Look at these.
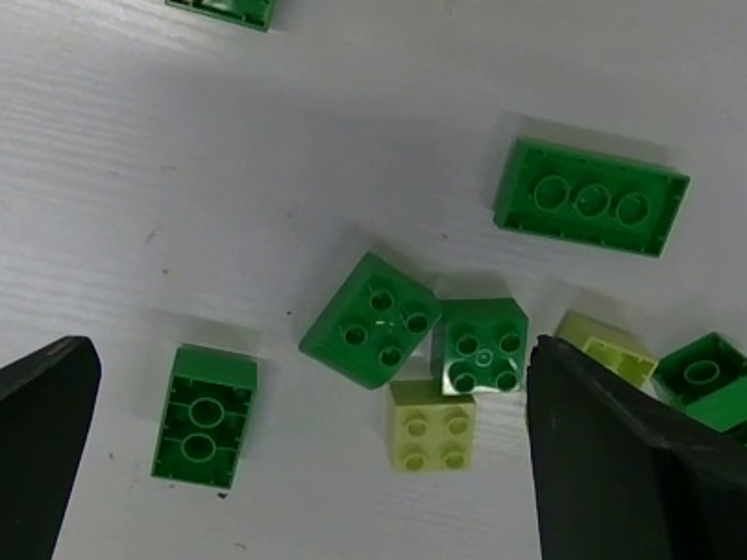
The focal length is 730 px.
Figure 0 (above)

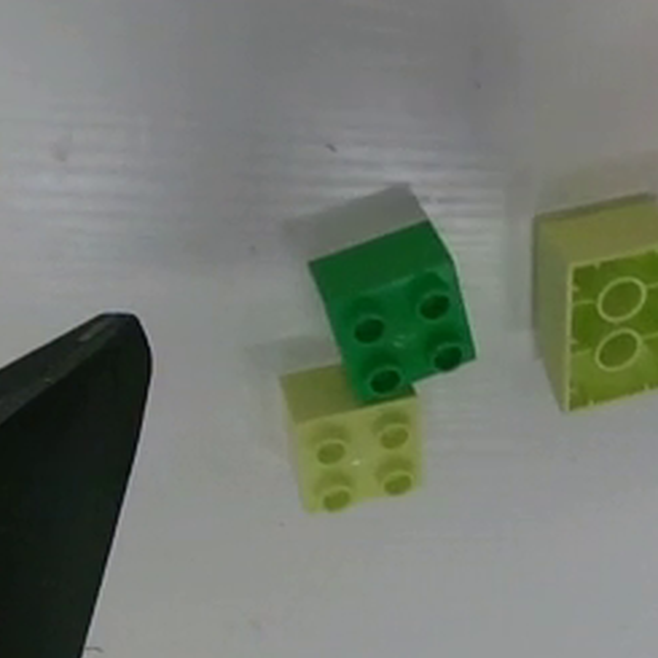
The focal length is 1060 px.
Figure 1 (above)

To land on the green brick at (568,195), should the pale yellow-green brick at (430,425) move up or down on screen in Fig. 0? Up.
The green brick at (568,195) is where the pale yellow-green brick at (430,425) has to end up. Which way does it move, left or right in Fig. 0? Right.
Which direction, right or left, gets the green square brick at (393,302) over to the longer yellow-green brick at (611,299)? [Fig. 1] Right.
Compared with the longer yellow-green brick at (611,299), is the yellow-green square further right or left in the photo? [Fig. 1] Left.
